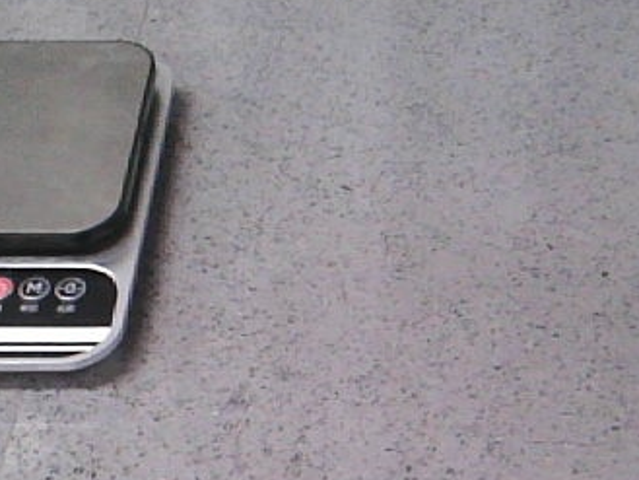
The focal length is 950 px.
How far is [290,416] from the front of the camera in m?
0.36

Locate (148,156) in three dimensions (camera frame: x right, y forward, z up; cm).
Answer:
(-7.9, 44.9, 3.9)

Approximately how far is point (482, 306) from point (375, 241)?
6.0cm

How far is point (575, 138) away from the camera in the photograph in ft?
1.59

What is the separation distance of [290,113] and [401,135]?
6.0cm

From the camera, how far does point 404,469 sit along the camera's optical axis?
0.35 metres

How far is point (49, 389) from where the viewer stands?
37.7cm

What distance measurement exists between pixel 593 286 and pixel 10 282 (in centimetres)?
24.4

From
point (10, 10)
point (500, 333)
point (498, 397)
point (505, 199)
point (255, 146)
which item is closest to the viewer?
point (498, 397)

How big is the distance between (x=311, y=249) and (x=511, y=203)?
0.10m

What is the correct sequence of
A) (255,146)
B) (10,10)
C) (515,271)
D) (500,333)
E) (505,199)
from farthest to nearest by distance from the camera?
(10,10) → (255,146) → (505,199) → (515,271) → (500,333)

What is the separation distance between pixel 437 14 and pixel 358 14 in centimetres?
4.7

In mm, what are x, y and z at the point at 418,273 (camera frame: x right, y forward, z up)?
(44, 419, -15)

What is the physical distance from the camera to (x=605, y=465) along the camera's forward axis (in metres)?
0.34

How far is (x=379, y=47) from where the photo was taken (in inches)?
21.75

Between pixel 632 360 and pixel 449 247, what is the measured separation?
95mm

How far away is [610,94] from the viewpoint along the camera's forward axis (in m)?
0.51

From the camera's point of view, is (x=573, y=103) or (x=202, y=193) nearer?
(x=202, y=193)

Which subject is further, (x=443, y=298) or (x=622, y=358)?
(x=443, y=298)

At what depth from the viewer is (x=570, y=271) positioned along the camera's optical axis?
0.42m

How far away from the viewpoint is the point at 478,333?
1.290ft

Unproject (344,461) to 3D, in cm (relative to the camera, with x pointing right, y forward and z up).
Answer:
(0.9, 34.9, -8.2)

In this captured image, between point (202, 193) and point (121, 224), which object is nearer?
point (121, 224)
